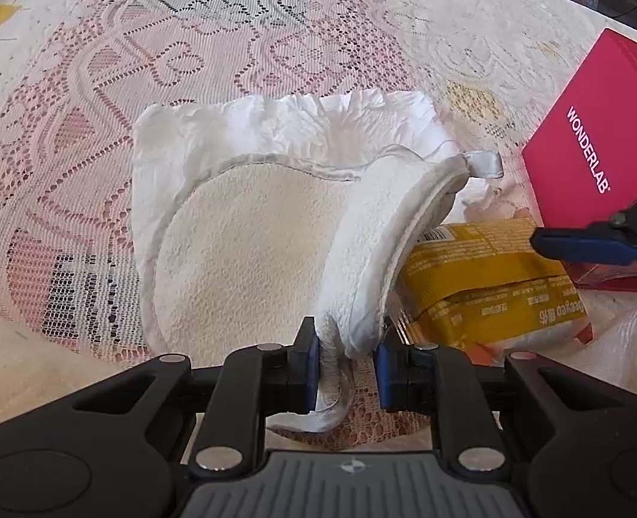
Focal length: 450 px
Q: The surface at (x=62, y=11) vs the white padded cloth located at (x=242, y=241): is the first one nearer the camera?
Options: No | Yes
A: No
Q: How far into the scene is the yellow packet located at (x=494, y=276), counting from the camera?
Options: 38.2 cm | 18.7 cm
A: 18.7 cm
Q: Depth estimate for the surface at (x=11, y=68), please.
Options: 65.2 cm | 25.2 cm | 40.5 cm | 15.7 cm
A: 25.2 cm
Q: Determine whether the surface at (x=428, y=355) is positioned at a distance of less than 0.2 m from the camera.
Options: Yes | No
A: Yes
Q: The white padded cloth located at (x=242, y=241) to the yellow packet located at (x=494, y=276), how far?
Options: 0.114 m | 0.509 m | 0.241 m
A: 0.114 m
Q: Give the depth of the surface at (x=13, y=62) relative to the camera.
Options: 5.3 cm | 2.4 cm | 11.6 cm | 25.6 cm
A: 25.6 cm
